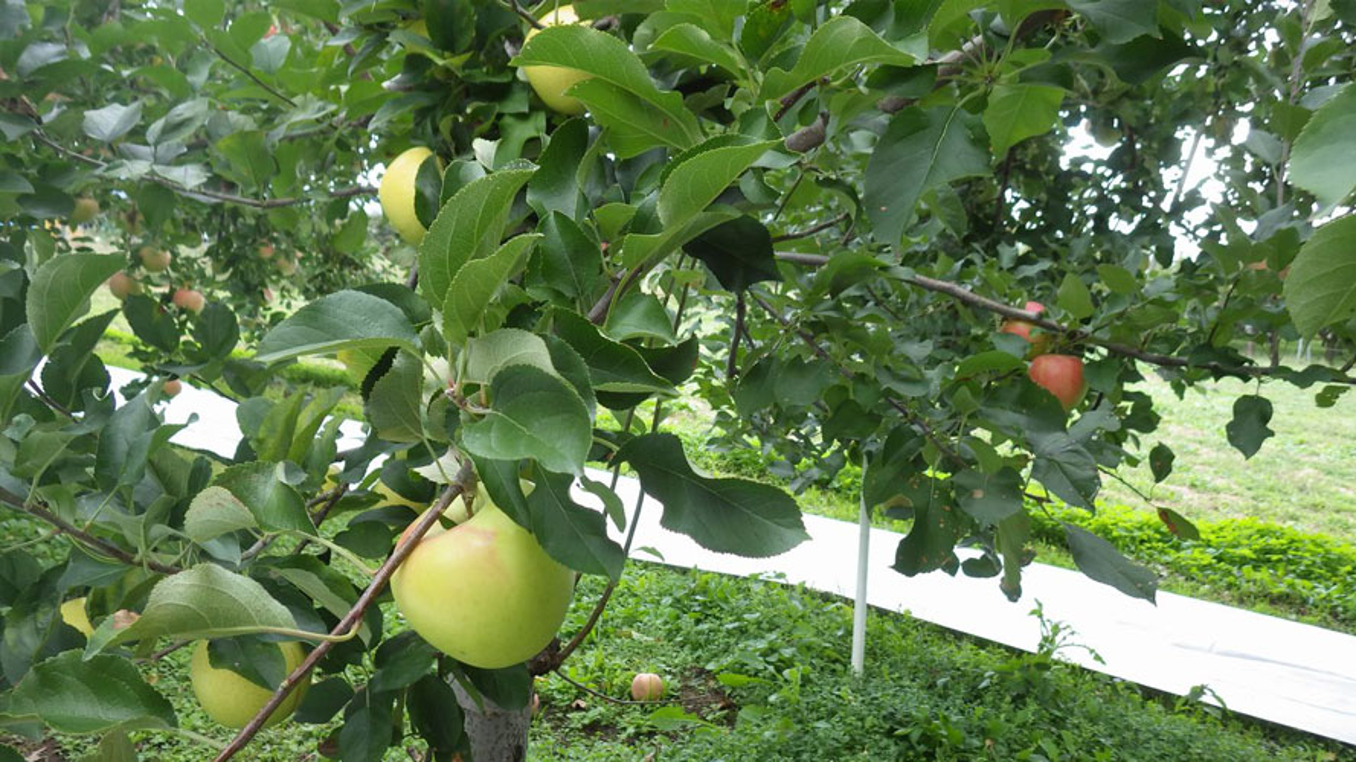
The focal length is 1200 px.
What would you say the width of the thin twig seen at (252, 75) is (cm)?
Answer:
0.5 cm
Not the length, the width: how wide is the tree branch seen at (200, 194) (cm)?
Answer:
0.9 cm
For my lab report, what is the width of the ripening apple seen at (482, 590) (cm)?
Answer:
8.5 cm
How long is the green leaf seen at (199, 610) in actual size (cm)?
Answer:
9.1 cm
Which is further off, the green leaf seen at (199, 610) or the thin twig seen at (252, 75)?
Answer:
the thin twig
